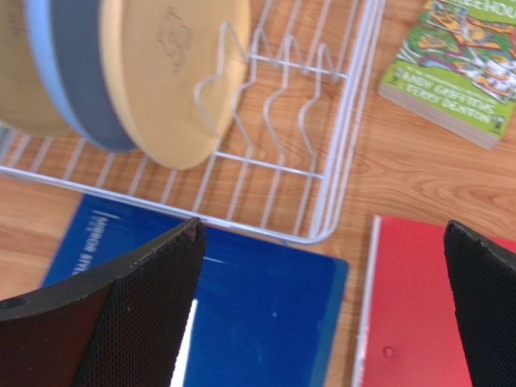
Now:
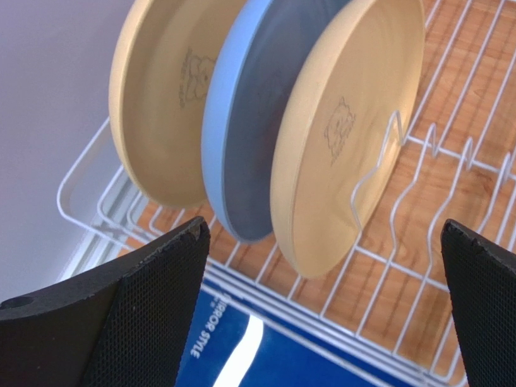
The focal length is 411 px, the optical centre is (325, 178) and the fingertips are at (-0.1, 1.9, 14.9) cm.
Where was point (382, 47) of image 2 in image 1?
out of view
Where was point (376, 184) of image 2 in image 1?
[229, 100]
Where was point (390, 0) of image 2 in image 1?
out of view
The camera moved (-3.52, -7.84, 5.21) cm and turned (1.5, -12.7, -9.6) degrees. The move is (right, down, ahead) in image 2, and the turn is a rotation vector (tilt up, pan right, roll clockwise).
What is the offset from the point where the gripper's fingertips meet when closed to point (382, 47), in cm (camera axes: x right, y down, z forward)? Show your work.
In image 1: out of view, so can't triangulate
Depth ≈ 27.7 cm
Right of the camera = (x - centre x) * depth / focal length = (382 - 325) * 27.7 / 411 = 3.8 cm
Down from the camera = (y - centre y) * depth / focal length = (47 - 178) * 27.7 / 411 = -8.8 cm
Offset = (right, down, depth) - fingertips = (3.8, -8.8, 27.7) - (-0.1, 1.9, 14.9) = (3.9, -10.7, 12.8) cm
Would closing now pinch that exact spot? no
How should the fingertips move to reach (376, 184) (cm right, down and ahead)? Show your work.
In image 1: (229, 100)
Lens distortion: small
With the camera's turn undone = (229, 100) rotated by (-1.5, 12.7, 9.6) degrees = (335, 106)
Parallax in y = 106 - 184 = -78 px
Pixels from centre = 106 - 178 = -72 px
Depth = (focal length * move down - pixels from centre * move ahead) / parallax = (411 * (-7.84) - (-72) * 5.21) / (-78) = (-3222.24 - (-375.12)) / (-78) = -2847.12 / (-78) = 36.5 cm
Right of the camera = (x - centre x) * depth / focal length = (376 - 325) * 36.5 / 411 = 4.5 cm
Down from the camera = (y - centre y) * depth / focal length = (184 - 178) * 36.5 / 411 = 0.5 cm
Offset = (right, down, depth) - fingertips = (4.5, 0.5, 36.5) - (-0.1, 1.9, 14.9) = (4.6, -1.4, 21.6) cm
Would closing now pinch that exact spot? no
